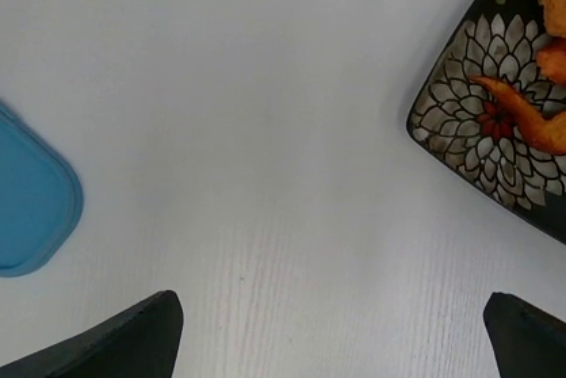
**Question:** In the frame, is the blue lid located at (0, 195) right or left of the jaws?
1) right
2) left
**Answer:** 2

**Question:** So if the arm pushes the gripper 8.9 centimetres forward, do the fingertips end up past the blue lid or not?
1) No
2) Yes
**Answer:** 1

